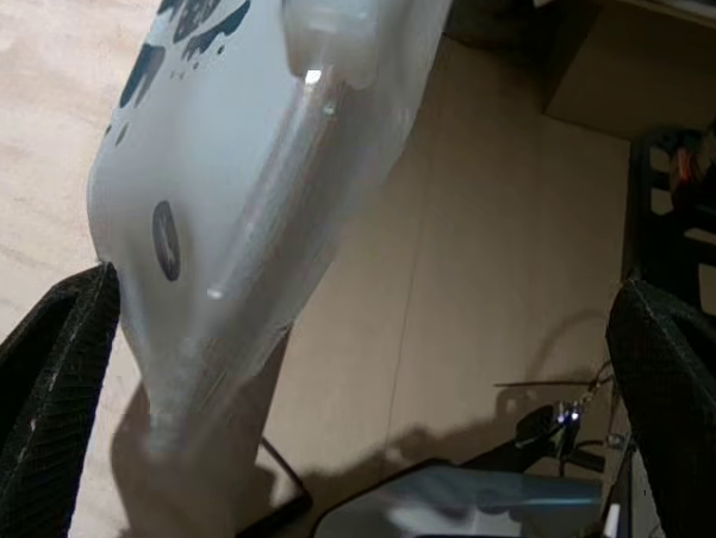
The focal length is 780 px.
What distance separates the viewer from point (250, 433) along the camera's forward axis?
0.761 ft

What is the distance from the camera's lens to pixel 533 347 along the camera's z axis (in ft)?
4.039

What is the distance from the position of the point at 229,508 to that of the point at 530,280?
3.753 ft

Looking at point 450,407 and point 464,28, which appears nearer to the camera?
point 450,407

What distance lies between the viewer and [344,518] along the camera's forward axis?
73.0 cm

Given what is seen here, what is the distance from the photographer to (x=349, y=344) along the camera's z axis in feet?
3.783

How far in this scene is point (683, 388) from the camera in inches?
3.97

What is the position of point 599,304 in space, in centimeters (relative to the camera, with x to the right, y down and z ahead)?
(39.9, 6.1, 132.4)

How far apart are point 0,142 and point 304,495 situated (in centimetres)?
80.5

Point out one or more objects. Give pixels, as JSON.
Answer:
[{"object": "bag", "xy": [255, 154]}]

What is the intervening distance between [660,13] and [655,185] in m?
0.831

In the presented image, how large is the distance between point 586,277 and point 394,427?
47.7cm

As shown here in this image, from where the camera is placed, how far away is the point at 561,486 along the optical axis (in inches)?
32.09

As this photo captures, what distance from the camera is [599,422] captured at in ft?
1.967

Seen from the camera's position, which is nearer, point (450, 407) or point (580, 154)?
point (450, 407)

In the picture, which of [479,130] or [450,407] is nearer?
[450,407]

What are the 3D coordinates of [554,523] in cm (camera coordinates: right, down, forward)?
(19.7, 25.7, 78.6)

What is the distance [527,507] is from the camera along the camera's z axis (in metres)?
0.787
